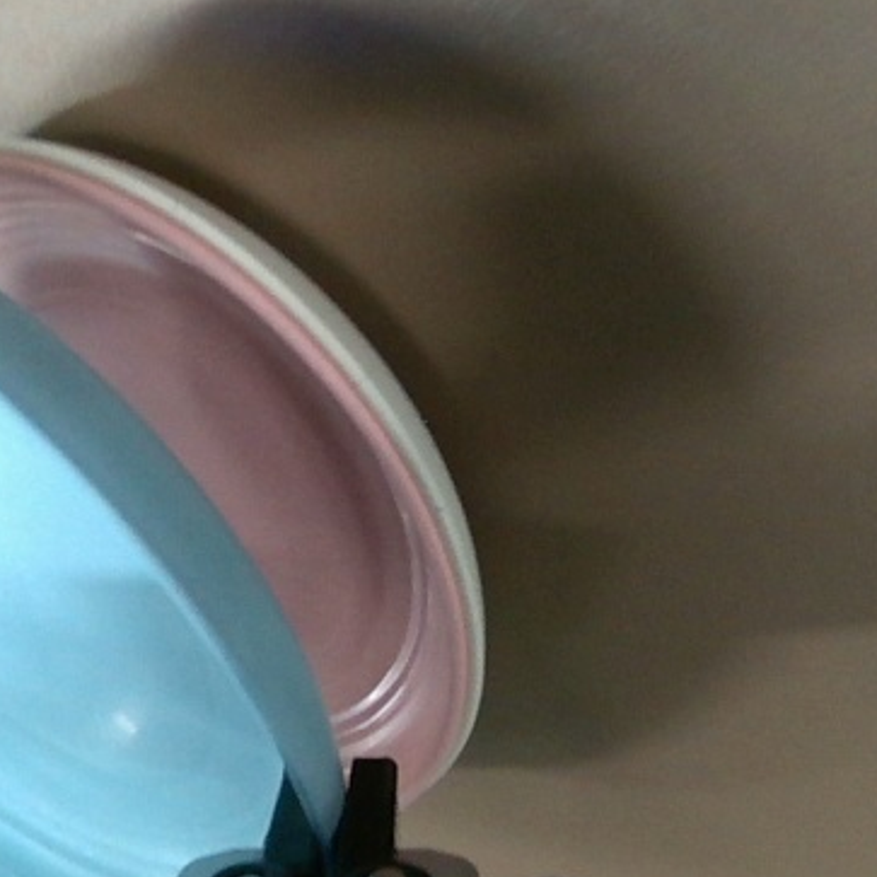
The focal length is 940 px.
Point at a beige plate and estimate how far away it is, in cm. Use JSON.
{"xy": [433, 515], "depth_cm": 16.7}
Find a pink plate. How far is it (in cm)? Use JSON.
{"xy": [259, 479], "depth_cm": 20.1}
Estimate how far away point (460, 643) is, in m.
0.183
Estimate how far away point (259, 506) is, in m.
0.204
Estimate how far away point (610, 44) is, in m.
0.150
